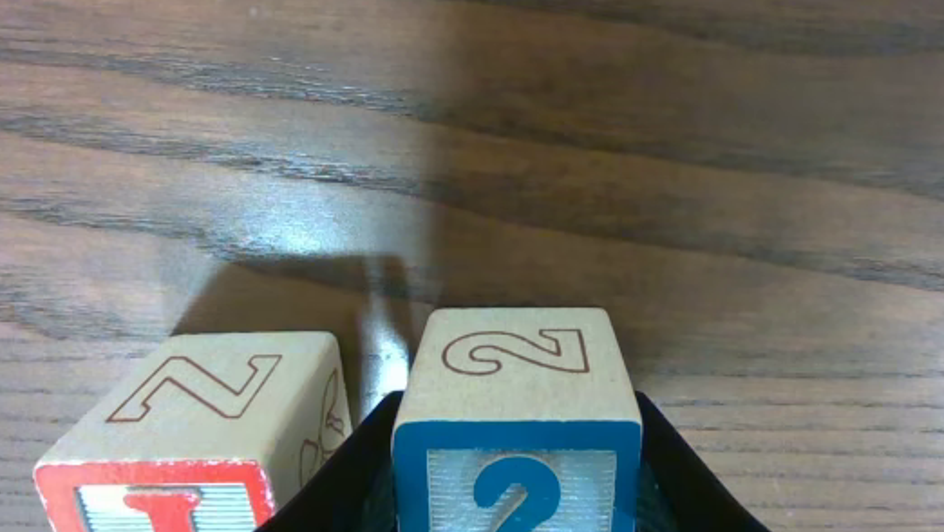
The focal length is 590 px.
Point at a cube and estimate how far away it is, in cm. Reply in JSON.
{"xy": [516, 442], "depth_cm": 7.0}
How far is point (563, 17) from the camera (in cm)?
8.4
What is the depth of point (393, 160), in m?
0.09
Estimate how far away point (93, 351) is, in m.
0.10
